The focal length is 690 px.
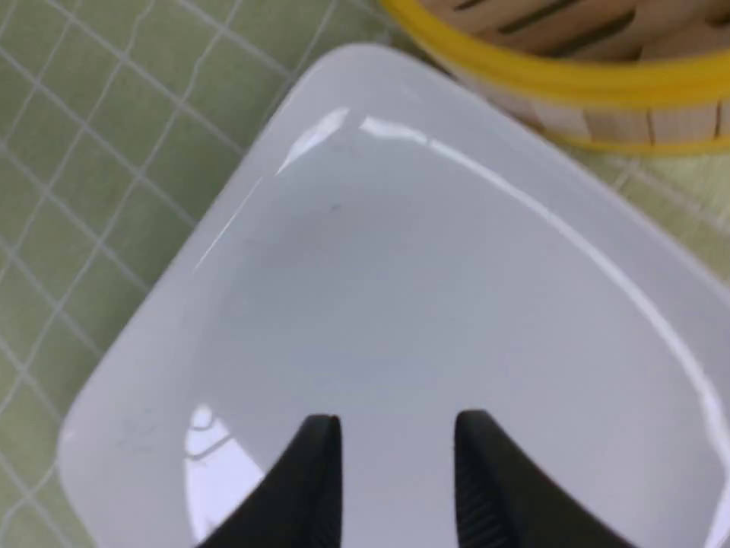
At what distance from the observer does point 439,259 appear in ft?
0.887

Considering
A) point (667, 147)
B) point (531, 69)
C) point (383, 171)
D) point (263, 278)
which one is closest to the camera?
point (531, 69)

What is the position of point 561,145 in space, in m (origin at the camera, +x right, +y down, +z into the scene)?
(0.072, -0.047, 0.254)

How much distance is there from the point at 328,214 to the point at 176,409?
0.116m

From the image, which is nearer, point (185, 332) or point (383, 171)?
point (383, 171)

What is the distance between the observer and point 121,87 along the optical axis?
1.191 feet

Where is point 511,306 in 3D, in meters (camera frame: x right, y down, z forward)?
(0.054, 0.012, 0.256)

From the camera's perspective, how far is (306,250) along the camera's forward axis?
0.974 ft

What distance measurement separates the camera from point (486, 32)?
0.799 ft

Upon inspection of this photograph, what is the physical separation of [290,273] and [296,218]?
2.4 cm

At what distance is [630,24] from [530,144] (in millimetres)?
51

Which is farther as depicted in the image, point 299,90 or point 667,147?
point 299,90

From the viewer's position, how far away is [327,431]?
0.106m

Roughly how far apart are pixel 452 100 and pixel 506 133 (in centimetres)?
2.5

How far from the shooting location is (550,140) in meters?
0.252

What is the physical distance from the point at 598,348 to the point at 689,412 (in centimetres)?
3.5

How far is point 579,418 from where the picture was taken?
0.793 ft

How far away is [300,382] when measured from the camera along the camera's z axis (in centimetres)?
29.2

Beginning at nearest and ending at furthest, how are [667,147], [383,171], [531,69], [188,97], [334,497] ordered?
1. [334,497]
2. [531,69]
3. [667,147]
4. [383,171]
5. [188,97]

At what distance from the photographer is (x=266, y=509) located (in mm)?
84

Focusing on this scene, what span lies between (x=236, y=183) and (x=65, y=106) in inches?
5.78

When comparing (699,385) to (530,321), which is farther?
(530,321)

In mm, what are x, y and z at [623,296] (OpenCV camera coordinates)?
(87, 8, 234)
